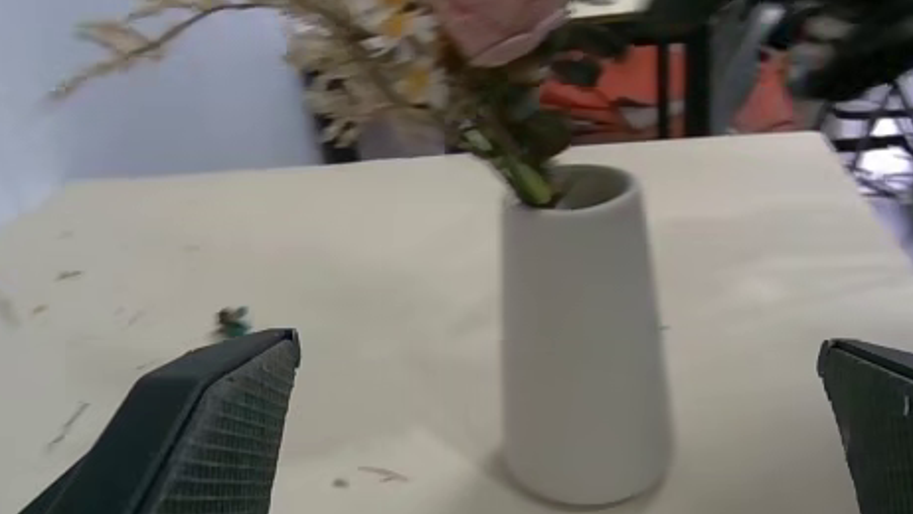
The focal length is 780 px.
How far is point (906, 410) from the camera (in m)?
0.083
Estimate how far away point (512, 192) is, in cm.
32.3
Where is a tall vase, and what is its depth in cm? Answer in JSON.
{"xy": [568, 412], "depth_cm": 34.2}
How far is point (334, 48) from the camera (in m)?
0.250
